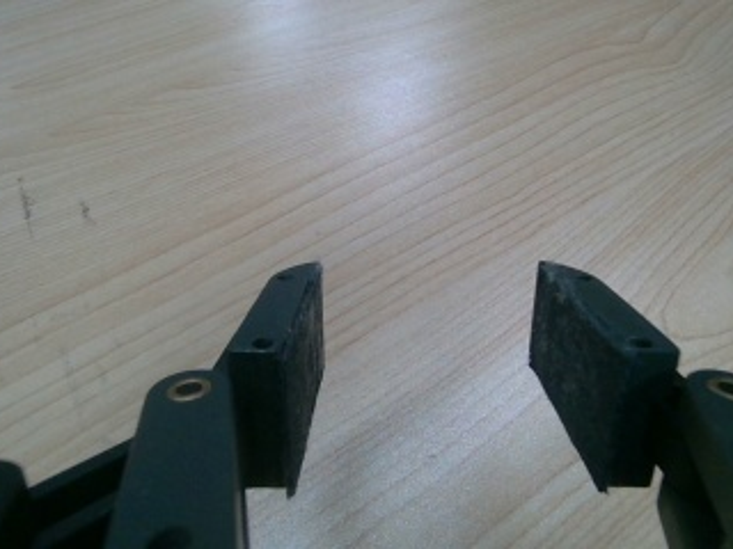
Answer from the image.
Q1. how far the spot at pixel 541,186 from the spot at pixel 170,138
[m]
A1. 0.166 m

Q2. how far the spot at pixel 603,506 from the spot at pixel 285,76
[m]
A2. 0.234 m

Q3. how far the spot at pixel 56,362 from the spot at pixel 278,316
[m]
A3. 0.118 m

